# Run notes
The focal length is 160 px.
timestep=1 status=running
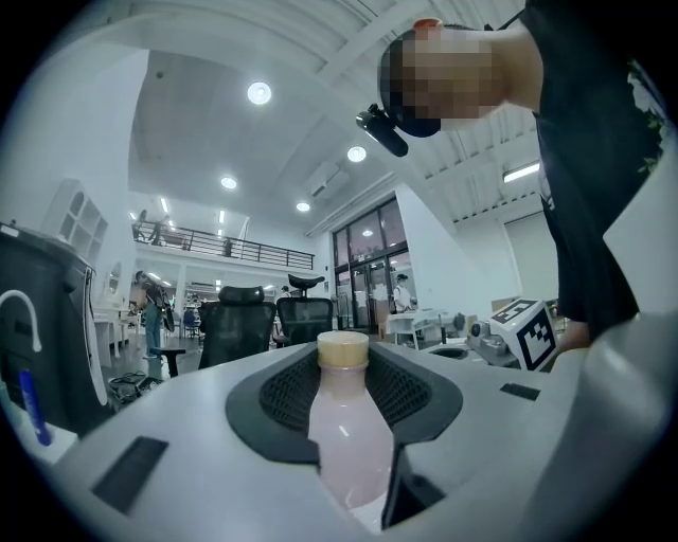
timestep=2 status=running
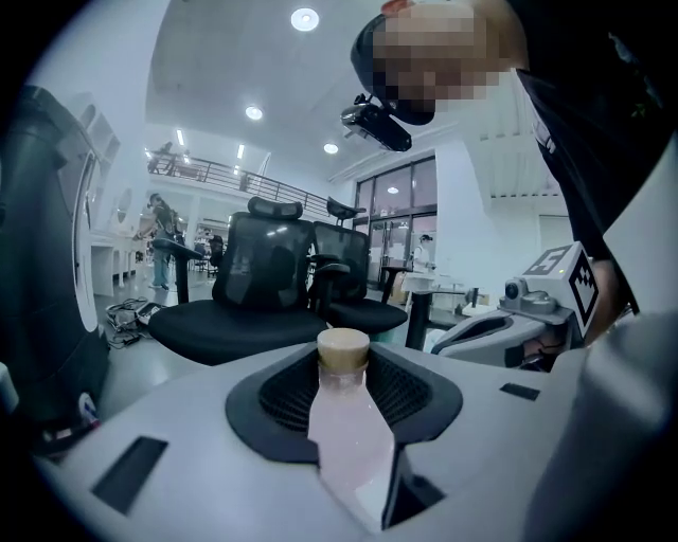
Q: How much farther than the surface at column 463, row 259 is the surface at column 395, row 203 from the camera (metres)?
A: 1.93 m
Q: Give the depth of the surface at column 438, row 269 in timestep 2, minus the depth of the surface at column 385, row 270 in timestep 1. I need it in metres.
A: -1.49 m
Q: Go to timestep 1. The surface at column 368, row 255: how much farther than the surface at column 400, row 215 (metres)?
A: 1.26 m
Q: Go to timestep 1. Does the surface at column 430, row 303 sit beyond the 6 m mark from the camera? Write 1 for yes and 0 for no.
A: 0
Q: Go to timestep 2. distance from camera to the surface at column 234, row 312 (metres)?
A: 0.55 m
